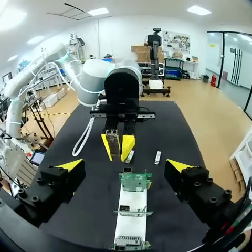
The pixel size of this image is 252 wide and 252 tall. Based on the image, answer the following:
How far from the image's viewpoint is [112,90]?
216 millimetres

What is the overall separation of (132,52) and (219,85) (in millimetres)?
3408

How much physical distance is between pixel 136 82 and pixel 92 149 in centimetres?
33.6

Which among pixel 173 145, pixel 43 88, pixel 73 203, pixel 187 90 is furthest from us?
pixel 43 88

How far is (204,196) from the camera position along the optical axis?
0.044 m

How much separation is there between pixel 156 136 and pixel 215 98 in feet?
9.820

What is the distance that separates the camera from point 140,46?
9.654 feet

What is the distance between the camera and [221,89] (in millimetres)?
2670

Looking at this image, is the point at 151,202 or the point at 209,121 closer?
the point at 151,202

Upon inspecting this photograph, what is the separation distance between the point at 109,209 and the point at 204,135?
1656 millimetres

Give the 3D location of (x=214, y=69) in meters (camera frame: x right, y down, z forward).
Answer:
(3.397, -2.158, 2.807)

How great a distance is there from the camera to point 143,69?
3.172 metres

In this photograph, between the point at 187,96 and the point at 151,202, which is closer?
the point at 151,202

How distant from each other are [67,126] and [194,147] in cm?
63.9

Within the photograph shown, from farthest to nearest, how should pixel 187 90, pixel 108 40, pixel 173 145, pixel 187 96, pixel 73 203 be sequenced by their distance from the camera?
pixel 108 40, pixel 187 90, pixel 187 96, pixel 173 145, pixel 73 203

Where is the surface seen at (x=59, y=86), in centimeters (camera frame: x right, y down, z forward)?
(-244.7, -140.9, 336.1)

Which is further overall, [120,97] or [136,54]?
[136,54]

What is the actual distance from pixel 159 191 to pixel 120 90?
0.998 ft

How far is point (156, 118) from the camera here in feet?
1.831

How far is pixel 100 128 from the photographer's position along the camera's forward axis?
1.745ft

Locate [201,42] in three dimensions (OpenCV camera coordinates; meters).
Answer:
(2.954, -3.266, 2.624)

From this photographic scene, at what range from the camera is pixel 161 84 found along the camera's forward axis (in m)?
2.290

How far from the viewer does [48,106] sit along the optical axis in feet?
8.137
